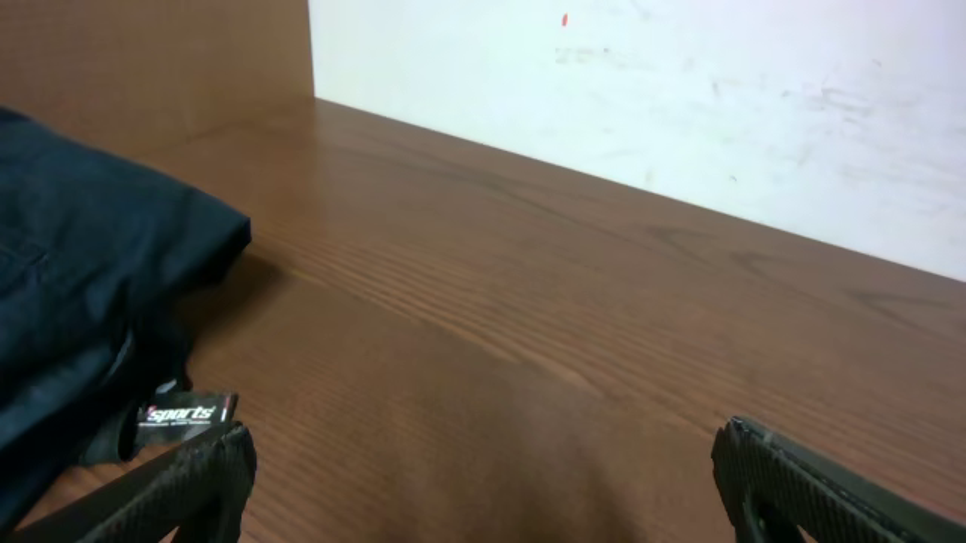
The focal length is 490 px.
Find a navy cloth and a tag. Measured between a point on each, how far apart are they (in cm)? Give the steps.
Navy cloth: at (118, 239), depth ≈ 26.0 cm
Tag: at (178, 414), depth ≈ 27.2 cm
Difference in the image plane ≈ 10.0 cm
Depth difference = 27.2 - 26.0 = 1.2 cm
Distance = sqrt(difference in the image plane^2 + depth difference^2) = sqrt(10.0^2 + 1.2^2) = 10.1 cm
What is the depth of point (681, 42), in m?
0.508
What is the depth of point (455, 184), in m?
0.541
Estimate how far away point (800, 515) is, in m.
0.072
